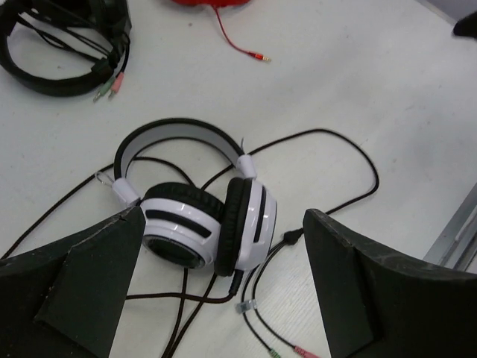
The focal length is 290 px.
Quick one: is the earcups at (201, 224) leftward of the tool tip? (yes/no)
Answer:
Yes
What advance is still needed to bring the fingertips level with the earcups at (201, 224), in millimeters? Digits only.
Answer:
52
